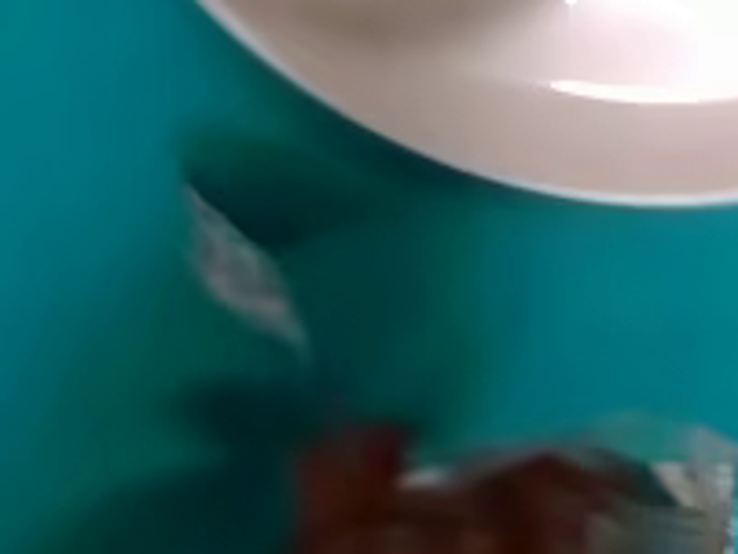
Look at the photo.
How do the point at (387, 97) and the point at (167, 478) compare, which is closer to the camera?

The point at (387, 97)

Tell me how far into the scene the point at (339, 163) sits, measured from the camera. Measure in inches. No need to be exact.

8 in

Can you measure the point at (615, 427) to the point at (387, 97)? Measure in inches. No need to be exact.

3 in

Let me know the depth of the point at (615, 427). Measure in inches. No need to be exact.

8 in

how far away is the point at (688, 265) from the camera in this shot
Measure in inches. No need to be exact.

8 in

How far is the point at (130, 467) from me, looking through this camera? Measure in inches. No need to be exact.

9 in

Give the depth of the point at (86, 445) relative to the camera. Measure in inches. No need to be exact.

9 in

